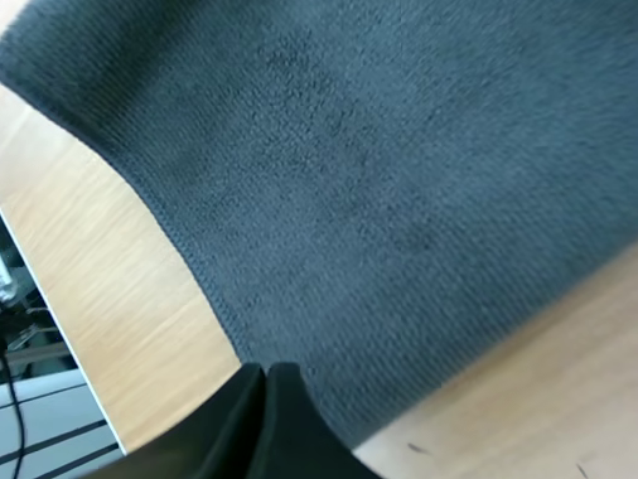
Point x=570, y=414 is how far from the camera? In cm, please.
14.3cm
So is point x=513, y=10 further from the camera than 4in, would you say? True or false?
true
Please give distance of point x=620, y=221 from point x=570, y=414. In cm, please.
6.0cm
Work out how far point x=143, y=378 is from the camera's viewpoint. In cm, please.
19.2cm
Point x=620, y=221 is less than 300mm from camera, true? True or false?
true
